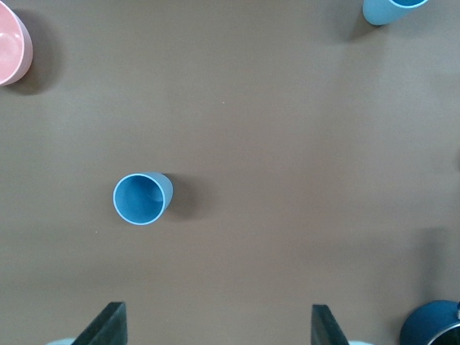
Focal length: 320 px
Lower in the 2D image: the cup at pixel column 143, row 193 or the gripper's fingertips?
the gripper's fingertips
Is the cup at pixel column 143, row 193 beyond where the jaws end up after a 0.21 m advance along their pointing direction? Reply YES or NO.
YES
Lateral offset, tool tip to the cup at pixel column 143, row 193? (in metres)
left by 0.162
